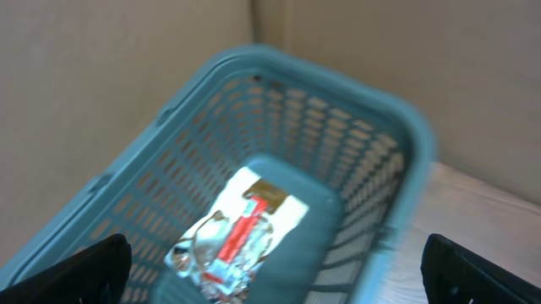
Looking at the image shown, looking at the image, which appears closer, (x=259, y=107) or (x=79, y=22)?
(x=79, y=22)

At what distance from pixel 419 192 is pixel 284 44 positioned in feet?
1.538

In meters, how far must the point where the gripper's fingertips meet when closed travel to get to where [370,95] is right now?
0.261

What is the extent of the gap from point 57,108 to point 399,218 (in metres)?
0.435

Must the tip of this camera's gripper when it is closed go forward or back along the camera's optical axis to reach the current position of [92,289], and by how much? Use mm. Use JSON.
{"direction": "back", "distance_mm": 18}

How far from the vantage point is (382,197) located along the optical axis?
1.069ft

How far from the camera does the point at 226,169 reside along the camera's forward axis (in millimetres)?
512

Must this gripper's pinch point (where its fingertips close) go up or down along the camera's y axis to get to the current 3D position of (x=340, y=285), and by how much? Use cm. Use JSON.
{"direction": "down", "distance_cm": 10.5}

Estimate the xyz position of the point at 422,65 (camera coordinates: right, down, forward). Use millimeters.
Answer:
(261, -152, 472)

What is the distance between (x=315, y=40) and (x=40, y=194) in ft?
1.791

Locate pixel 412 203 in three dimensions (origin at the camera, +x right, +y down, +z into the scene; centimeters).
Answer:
(13.5, 4.8, 26.2)

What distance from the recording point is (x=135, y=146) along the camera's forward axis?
0.297 meters

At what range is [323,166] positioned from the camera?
0.481 metres

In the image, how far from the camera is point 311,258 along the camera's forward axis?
1.565 feet

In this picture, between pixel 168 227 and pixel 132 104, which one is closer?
pixel 168 227

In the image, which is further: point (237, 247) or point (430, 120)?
point (430, 120)

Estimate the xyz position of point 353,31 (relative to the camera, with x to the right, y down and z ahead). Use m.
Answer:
(0.150, -0.222, 0.501)

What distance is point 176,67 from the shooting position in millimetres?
504

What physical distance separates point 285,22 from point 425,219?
493 mm

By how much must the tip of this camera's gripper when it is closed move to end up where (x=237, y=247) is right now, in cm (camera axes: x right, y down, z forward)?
(-5.8, 13.0, 37.8)

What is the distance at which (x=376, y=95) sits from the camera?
1.014ft

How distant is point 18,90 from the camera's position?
31.5 centimetres

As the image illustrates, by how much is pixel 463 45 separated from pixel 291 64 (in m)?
0.285

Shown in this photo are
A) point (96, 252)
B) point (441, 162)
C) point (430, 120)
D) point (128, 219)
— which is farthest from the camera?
point (441, 162)

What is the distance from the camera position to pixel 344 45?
0.532m

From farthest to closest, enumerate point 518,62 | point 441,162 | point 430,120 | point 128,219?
point 441,162 > point 430,120 > point 518,62 > point 128,219

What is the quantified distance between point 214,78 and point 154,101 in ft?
0.679
